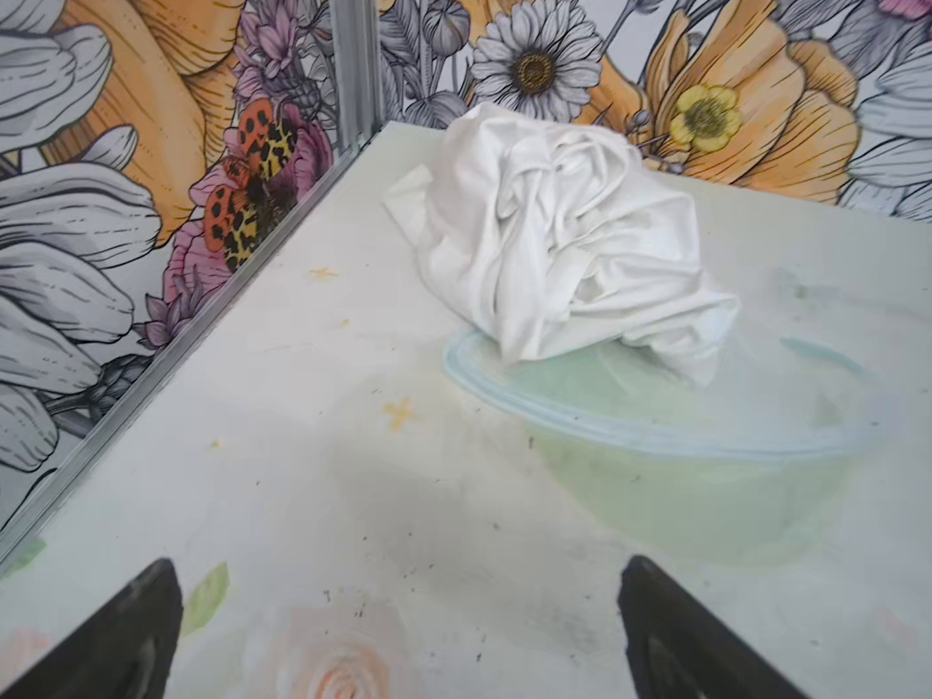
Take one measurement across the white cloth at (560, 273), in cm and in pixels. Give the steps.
Actual size: about 15.4 cm
Edges: (498, 341), (651, 176)
Size in the image = sqrt((651 - 498)^2 + (341 - 176)^2) = 225 px
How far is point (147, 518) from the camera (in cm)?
24.1
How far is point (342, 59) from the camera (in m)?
0.49
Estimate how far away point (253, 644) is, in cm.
20.4
